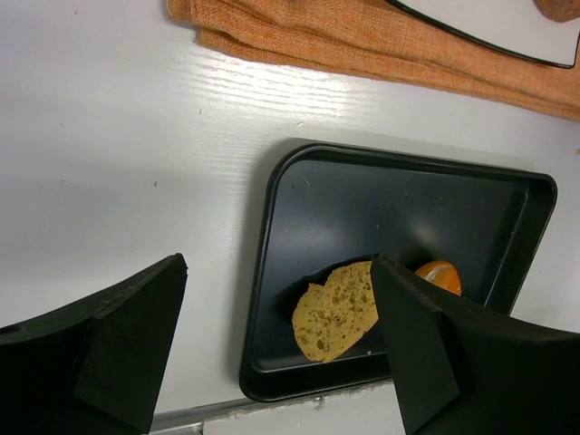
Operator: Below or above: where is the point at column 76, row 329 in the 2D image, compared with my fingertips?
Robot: below
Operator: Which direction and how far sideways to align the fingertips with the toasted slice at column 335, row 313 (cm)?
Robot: right by 4.4
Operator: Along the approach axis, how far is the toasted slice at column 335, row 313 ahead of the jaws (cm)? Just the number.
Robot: 5.4
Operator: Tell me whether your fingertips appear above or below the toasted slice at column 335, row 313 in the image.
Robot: above
